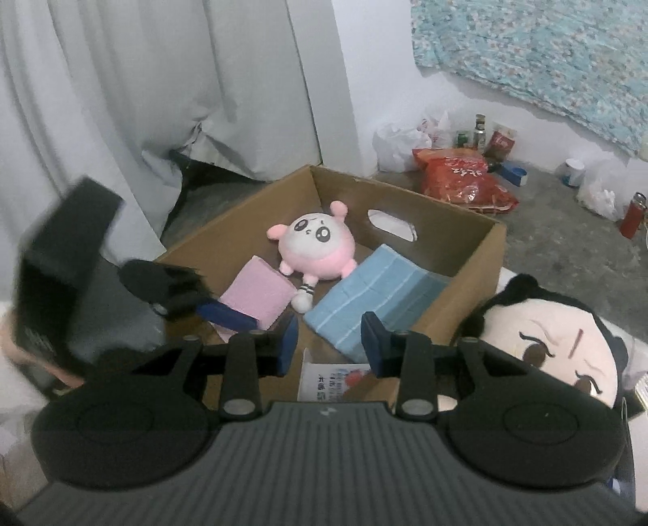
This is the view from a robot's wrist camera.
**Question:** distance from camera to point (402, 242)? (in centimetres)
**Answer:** 35.0 cm, roughly.

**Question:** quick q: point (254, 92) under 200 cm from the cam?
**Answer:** yep

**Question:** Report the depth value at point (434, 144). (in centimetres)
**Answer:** Depth: 134.1 cm.

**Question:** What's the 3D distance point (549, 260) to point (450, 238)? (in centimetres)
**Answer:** 85.5 cm or so.

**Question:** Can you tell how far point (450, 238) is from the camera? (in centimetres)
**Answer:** Looks like 30.1 cm.

